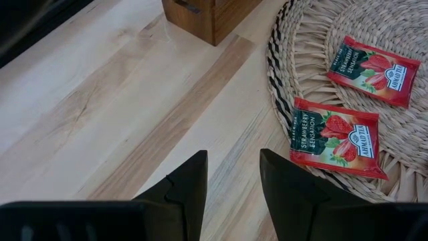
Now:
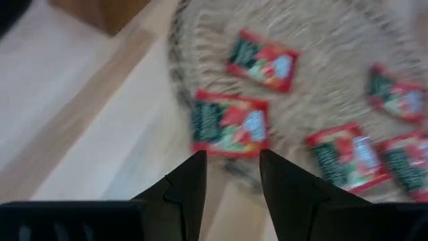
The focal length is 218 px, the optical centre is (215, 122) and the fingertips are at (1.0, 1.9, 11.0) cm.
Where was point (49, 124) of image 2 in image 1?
[161, 122]
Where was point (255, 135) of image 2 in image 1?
[362, 151]
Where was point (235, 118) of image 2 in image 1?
[338, 130]
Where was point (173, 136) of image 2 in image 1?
[268, 143]
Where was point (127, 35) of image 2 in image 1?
[229, 43]
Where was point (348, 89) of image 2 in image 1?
out of view
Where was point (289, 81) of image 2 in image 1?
[407, 95]
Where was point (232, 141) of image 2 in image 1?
[334, 155]
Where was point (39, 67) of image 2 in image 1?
[155, 73]
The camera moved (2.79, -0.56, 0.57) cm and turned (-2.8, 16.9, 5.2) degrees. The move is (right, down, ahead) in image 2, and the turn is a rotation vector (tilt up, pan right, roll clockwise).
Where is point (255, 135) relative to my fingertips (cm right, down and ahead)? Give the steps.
Match in image 1: (362, 151)
Lens distortion: small
Corrected for the turn = (362, 151) rotated by (2.8, -16.9, -5.2) degrees = (283, 128)
Disparity in x = 283 - 255 = 28 px
Pixels from centre = 283 - 215 = 68 px
Depth = (focal length * move right - pixels from centre * move ahead) / disparity = (218 * 2.79 - 68 * 0.57) / 28 = (608.22 - 38.76) / 28 = 569.46 / 28 = 20.3 cm
Right of the camera = (x - centre x) * depth / focal length = (255 - 215) * 20.3 / 218 = 3.7 cm
Down from the camera = (y - centre y) * depth / focal length = (135 - 122) * 20.3 / 218 = 1.2 cm
Offset = (right, down, depth) - fingertips = (3.7, 1.2, 20.3) - (1.0, 1.9, 11.0) = (2.7, -0.7, 9.3) cm
Between the fingers? no
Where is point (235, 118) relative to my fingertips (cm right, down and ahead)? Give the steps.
Match in image 1: (338, 130)
Lens distortion: small
Corrected for the turn = (338, 130) rotated by (2.8, -16.9, -5.2) degrees = (263, 112)
Disparity in x = 263 - 235 = 28 px
Pixels from centre = 263 - 215 = 48 px
Depth = (focal length * move right - pixels from centre * move ahead) / disparity = (218 * 2.79 - 48 * 0.57) / 28 = (608.22 - 27.36) / 28 = 580.86 / 28 = 20.7 cm
Right of the camera = (x - centre x) * depth / focal length = (235 - 215) * 20.7 / 218 = 1.9 cm
Down from the camera = (y - centre y) * depth / focal length = (118 - 122) * 20.7 / 218 = -0.4 cm
Offset = (right, down, depth) - fingertips = (1.9, -0.4, 20.7) - (1.0, 1.9, 11.0) = (0.9, -2.3, 9.7) cm
Between the fingers? no
